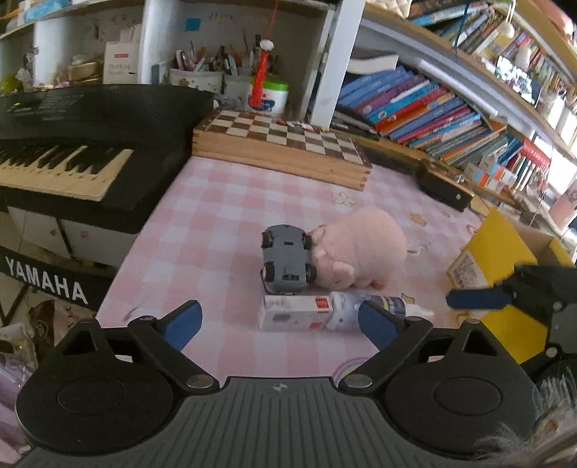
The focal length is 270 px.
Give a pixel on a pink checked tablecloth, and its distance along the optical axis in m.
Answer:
[216,215], 0.308 m

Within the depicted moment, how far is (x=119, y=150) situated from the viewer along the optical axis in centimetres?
33.6

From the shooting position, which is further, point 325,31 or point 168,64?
point 168,64

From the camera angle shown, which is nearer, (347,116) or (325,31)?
(325,31)

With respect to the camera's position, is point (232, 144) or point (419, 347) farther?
point (232, 144)

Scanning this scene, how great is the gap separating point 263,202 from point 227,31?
1.975 ft

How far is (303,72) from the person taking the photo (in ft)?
2.088

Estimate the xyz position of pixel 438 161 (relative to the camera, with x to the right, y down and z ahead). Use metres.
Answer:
(0.428, -0.209, 0.608)

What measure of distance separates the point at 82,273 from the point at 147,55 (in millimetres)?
588

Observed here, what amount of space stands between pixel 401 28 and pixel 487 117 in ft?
1.198

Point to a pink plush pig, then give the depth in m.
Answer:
(360,248), 0.229 m

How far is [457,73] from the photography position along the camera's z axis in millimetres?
492

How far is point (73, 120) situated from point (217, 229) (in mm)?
387

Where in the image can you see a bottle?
(353, 310)

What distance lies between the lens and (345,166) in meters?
0.404

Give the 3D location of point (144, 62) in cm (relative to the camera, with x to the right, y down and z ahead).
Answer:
(-30.8, -40.6, 46.2)

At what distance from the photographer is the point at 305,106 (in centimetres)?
51.8

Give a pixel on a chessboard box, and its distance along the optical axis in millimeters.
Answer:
(280,144), 388 millimeters

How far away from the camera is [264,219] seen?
0.320 meters

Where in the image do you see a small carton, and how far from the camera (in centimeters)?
(296,313), 20.3 centimeters

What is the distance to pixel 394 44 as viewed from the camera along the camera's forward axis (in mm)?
506

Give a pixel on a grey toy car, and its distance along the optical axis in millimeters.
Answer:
[286, 260], 222 millimeters

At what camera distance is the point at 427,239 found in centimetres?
37.4
